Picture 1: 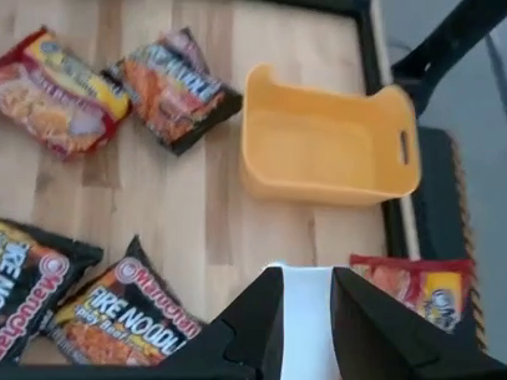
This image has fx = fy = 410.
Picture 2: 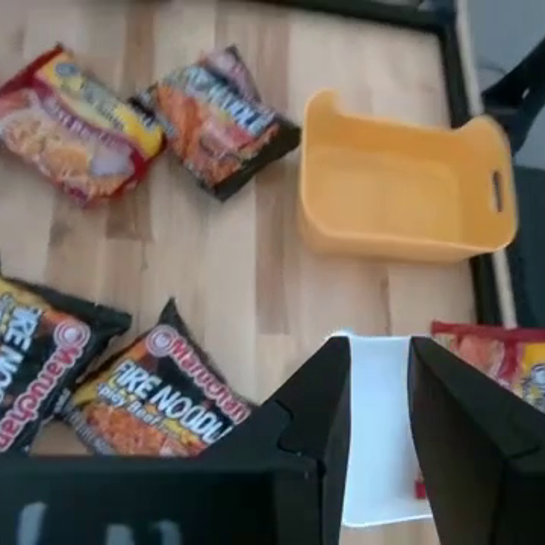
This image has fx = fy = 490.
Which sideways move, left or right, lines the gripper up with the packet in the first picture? left
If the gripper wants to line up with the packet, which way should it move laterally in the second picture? left
